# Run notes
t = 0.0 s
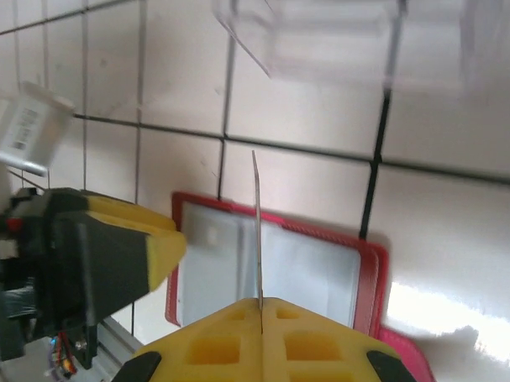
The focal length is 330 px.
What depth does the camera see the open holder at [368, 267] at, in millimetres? 156 millimeters.
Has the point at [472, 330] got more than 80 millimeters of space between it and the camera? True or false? True
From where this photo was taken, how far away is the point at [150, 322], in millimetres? Roughly 292 millimeters.
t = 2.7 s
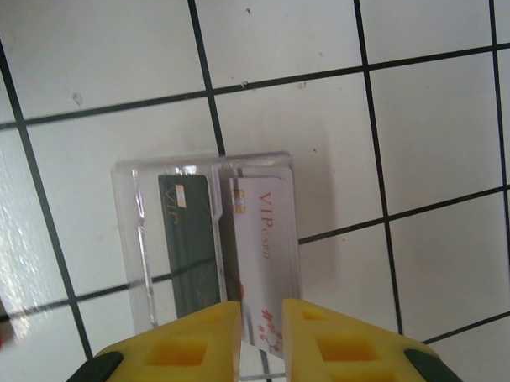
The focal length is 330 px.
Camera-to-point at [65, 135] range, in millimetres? That's 176 millimeters.
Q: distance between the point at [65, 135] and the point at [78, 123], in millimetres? roughly 10 millimeters
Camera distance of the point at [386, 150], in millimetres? 218 millimeters from the camera.
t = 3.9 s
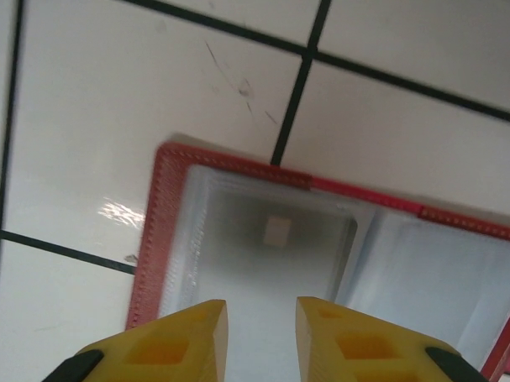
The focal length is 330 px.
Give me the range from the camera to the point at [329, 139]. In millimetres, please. Somewhere near 122 millimeters.
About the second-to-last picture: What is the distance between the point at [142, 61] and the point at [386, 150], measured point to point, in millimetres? Just about 158 millimeters.
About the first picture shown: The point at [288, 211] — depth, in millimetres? It's about 188 millimeters away.
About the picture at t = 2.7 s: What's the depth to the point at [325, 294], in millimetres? Roughly 219 millimeters from the viewpoint.
